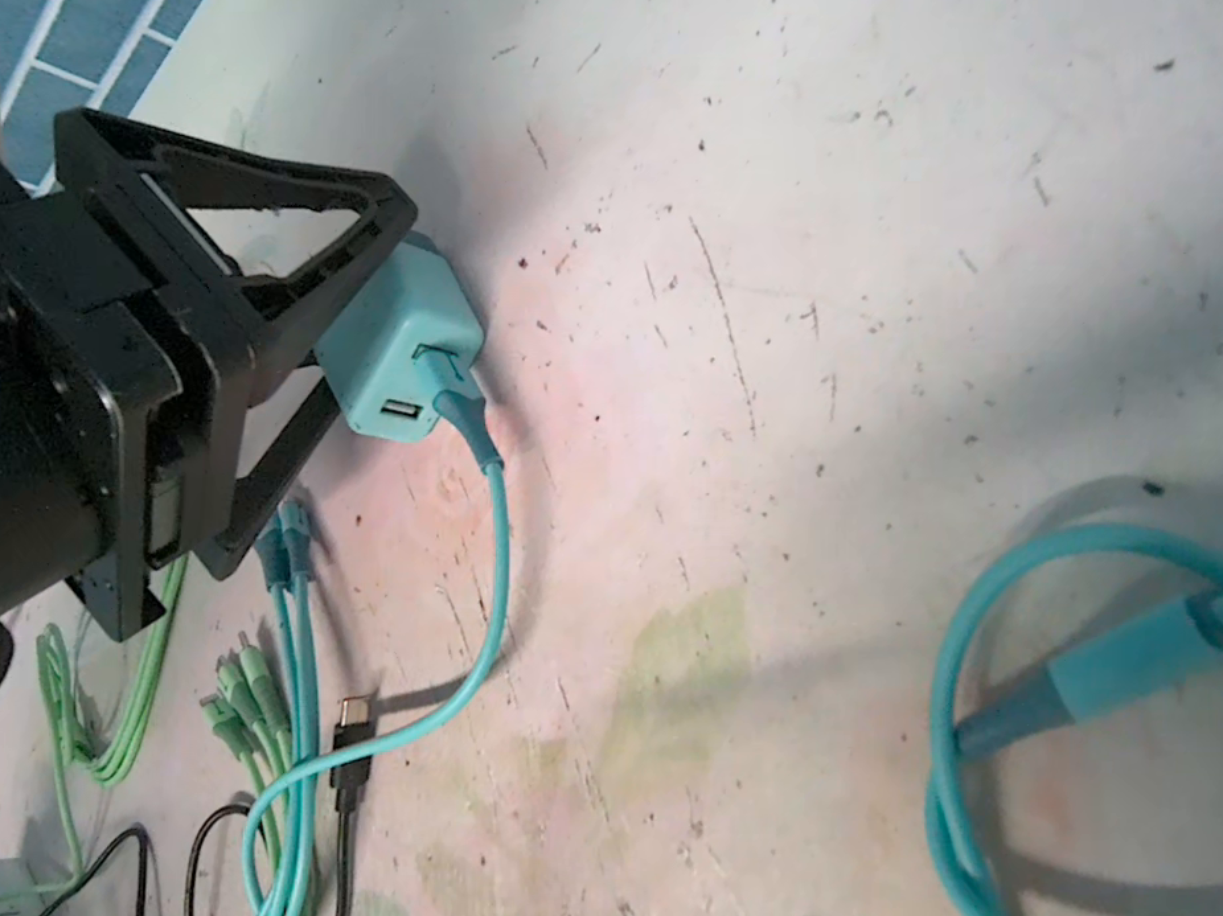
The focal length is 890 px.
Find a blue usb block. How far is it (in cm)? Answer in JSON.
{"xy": [406, 316], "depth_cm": 22.8}
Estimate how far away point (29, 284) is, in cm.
16.2
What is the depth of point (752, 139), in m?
0.188
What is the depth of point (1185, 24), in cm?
13.3
